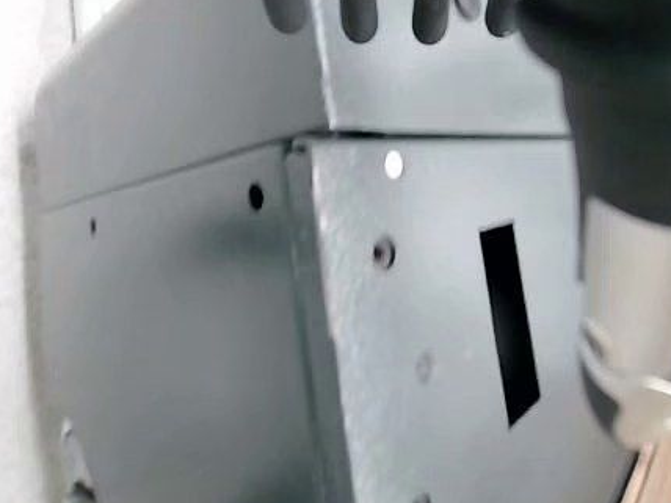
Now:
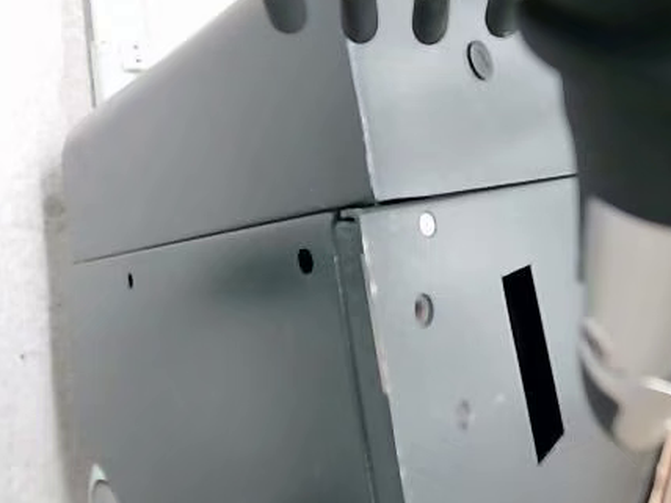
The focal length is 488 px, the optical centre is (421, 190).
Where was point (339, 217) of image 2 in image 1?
[290, 147]
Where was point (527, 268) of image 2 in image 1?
[509, 225]
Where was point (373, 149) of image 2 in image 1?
[332, 70]
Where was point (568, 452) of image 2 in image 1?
[543, 419]
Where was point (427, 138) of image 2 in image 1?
[398, 68]
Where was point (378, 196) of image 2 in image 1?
[334, 125]
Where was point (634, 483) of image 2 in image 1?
[615, 457]
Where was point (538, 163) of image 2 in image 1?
[527, 118]
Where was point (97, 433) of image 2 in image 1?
[65, 385]
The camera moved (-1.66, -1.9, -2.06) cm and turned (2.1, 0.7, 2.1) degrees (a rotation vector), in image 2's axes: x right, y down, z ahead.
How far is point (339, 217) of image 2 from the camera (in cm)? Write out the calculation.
Same point in image 1: (290, 147)
Lens distortion: small
With the camera's turn undone = (290, 147) rotated by (-2.1, -0.7, -2.1) degrees = (283, 170)
Disparity in x = 283 - 339 = -56 px
Pixels from centre = 283 - 421 = -138 px
Depth = (focal length * move right - pixels from centre * move ahead) / disparity = (488 * (-1.66) - (-138) * (-2.06)) / (-56) = (-810.08 - 284.28) / (-56) = -1094.36 / (-56) = 19.5 cm
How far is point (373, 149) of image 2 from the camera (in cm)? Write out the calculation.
Same point in image 1: (332, 70)
Lens distortion: small
With the camera's turn undone = (332, 70) rotated by (-2.1, -0.7, -2.1) degrees = (323, 92)
Disparity in y = 92 - 149 = -57 px
Pixels from centre = 92 - 190 = -98 px
Depth = (focal length * move down - pixels from centre * move ahead) / disparity = (488 * (-1.9) - (-98) * (-2.06)) / (-57) = (-927.2 - 201.88) / (-57) = -1129.08 / (-57) = 19.8 cm
